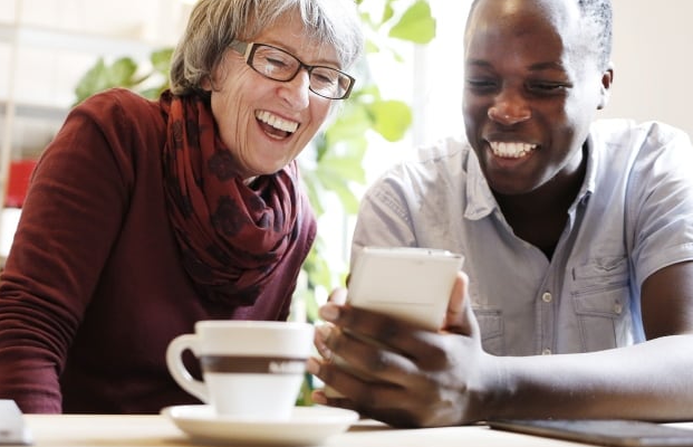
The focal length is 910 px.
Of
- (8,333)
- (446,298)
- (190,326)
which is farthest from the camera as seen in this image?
(190,326)

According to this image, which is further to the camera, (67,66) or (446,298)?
(67,66)

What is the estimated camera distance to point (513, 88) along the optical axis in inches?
54.2

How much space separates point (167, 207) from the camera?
4.70 feet

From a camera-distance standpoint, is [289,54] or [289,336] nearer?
[289,336]

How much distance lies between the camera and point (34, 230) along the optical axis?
1.27m

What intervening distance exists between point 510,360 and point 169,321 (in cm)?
64

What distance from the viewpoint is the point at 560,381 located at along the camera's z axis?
0.94 m

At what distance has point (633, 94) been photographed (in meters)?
2.16

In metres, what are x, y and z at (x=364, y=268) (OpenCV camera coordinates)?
(0.01, 0.04, 0.76)

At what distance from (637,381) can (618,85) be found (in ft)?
4.48

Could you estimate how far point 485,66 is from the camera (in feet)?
4.56

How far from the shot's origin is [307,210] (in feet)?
5.49

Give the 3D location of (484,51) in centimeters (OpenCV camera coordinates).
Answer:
(21, -26, 139)

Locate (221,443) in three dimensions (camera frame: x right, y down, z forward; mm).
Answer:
(-89, 156, 652)

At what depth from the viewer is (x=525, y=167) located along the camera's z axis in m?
1.41

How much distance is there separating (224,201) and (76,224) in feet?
0.83

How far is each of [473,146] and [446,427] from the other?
2.27ft

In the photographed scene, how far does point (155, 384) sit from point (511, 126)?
0.67 metres

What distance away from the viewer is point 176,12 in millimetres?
5925

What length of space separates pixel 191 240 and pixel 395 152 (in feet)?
7.88

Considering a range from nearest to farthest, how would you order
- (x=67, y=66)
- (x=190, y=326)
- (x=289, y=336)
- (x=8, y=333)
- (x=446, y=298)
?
(x=289, y=336)
(x=446, y=298)
(x=8, y=333)
(x=190, y=326)
(x=67, y=66)

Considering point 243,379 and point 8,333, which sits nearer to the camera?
point 243,379
